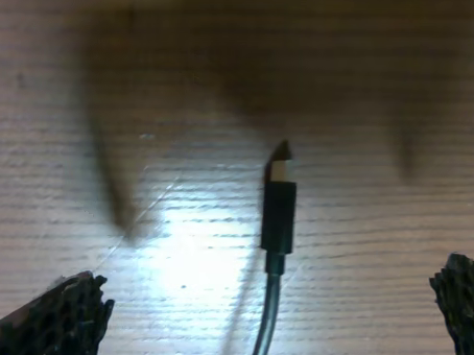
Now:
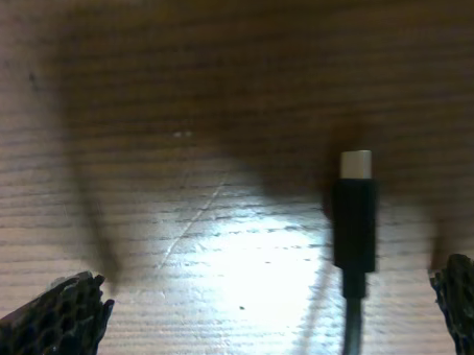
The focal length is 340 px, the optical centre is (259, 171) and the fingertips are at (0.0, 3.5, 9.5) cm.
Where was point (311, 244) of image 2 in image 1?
[244, 234]
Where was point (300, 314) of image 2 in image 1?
[232, 294]
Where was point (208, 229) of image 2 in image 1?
[160, 216]
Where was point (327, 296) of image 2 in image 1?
[255, 278]
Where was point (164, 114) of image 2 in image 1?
[134, 118]
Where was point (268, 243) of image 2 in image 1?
[209, 231]
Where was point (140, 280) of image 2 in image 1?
[95, 259]
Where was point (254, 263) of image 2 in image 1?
[196, 247]
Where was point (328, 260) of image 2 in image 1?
[258, 247]
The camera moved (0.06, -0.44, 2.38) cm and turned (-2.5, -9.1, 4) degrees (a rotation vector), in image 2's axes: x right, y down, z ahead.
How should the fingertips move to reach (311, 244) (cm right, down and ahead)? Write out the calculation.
In image 1: (244, 234)
Lens distortion: small
Corrected for the turn = (244, 234) rotated by (2.5, 9.1, -4) degrees = (302, 218)
Disparity in y = 218 - 244 = -26 px
Pixels from centre = 218 - 171 = 47 px
Depth = (focal length · move down - pixels from centre · move ahead) / disparity = (340 · (-0.44) - 47 · 2.38) / (-26) = (-149.6 - 111.86) / (-26) = -261.46 / (-26) = 10.1 cm
Right of the camera = (x - centre x) · depth / focal length = (311 - 259) · 10.1 / 340 = 1.5 cm
Down from the camera = (y - centre y) · depth / focal length = (244 - 171) · 10.1 / 340 = 2.2 cm
From the fingertips = (right, down, depth) - fingertips = (1.5, 2.2, 10.1) - (0.0, 3.5, 9.5) = (1.5, -1.3, 0.6) cm
Is that point where the fingertips would close? maybe
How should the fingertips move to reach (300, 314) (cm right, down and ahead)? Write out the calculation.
In image 1: (232, 294)
Lens distortion: small
Corrected for the turn = (232, 294) rotated by (2.5, 9.1, -4) degrees = (294, 277)
Disparity in y = 277 - 314 = -37 px
Pixels from centre = 277 - 171 = 106 px
Depth = (focal length · move down - pixels from centre · move ahead) / disparity = (340 · (-0.44) - 106 · 2.38) / (-37) = (-149.6 - 252.28) / (-37) = -401.88 / (-37) = 10.9 cm
Right of the camera = (x - centre x) · depth / focal length = (300 - 259) · 10.9 / 340 = 1.3 cm
Down from the camera = (y - centre y) · depth / focal length = (314 - 171) · 10.9 / 340 = 4.6 cm
From the fingertips = (right, down, depth) - fingertips = (1.3, 4.6, 10.9) - (0.0, 3.5, 9.5) = (1.3, 1.1, 1.4) cm
Is that point where the fingertips would close? maybe
